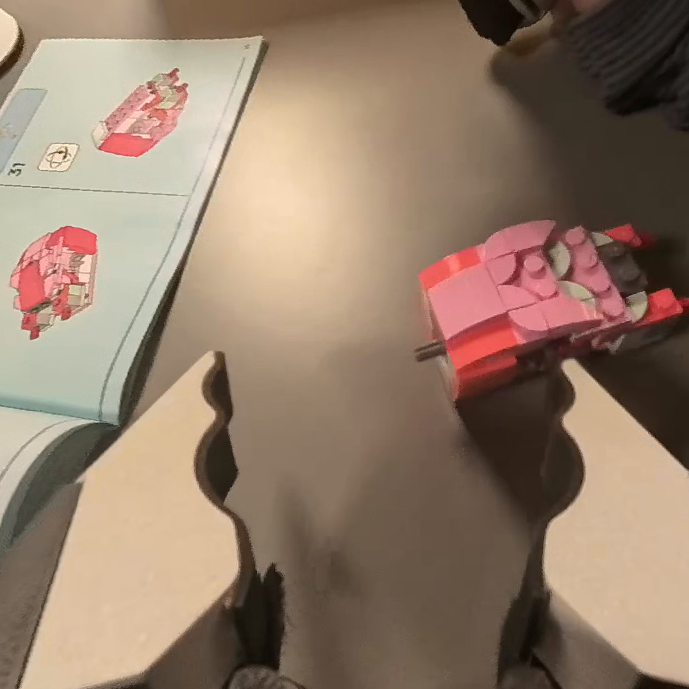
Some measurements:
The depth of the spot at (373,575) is 6 inches.
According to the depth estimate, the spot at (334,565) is 6 inches from the camera.
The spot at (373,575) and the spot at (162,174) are 8 inches apart.
